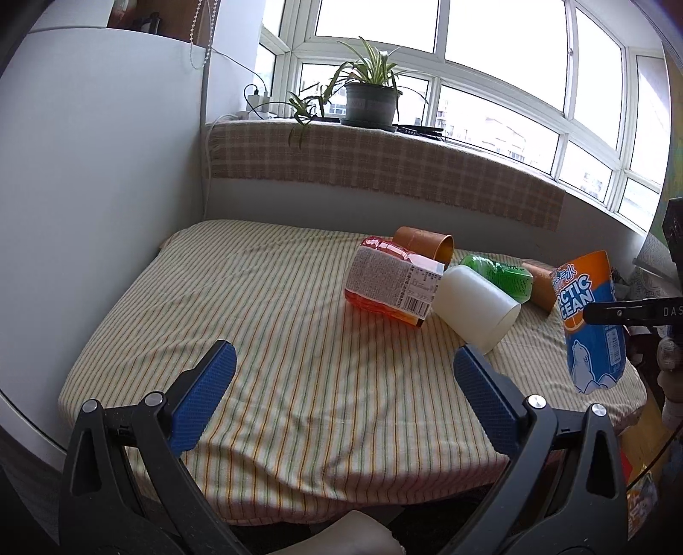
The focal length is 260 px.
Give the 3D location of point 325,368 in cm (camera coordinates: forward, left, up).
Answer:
(23.4, 1.6, -9.2)

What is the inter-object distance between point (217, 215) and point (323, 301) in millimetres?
427

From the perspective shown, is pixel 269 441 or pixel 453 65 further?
pixel 453 65

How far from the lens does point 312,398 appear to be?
204 mm

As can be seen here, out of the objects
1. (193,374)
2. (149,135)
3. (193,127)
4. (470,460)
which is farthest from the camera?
(193,127)

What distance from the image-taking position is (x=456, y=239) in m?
0.589

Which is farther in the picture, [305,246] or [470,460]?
[305,246]

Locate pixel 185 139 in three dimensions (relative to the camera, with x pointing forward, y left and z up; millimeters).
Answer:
(435, 333, 276)

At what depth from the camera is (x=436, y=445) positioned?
0.169m

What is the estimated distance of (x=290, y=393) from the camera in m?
0.205

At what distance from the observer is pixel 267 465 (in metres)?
0.144

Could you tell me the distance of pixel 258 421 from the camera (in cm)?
17.6

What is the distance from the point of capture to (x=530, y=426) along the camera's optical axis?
0.051 m

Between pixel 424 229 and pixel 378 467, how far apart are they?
1.697 feet

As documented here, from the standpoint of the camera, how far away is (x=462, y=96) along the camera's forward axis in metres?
1.010

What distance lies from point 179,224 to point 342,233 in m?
0.357

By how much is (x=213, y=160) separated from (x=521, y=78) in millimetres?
1562

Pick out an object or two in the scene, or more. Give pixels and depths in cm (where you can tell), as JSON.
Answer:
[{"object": "white cup", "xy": [476, 308], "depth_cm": 24.5}, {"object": "white cabinet", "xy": [94, 171]}, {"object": "orange-red labelled cup", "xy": [391, 284], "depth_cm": 25.9}, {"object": "windowsill", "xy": [384, 167], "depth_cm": 51.9}, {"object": "potted plant", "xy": [369, 100], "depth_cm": 52.4}]
